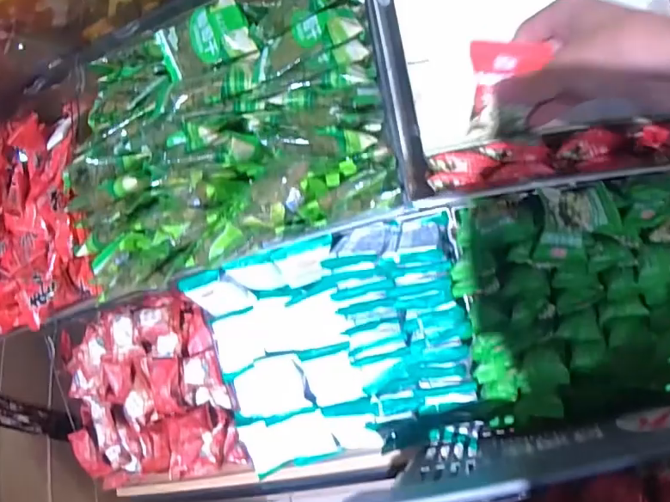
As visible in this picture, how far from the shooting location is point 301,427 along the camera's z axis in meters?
0.582

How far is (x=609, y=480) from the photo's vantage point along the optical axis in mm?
501

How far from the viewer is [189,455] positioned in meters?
0.638

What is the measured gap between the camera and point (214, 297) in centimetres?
58.9

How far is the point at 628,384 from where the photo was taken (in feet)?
1.492

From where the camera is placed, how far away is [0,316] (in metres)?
0.502

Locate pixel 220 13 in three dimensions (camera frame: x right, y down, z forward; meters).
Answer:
(-0.111, -0.211, 0.430)

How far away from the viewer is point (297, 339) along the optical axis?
0.577 metres

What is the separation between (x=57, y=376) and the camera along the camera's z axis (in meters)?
0.698

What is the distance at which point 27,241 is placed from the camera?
1.717 feet
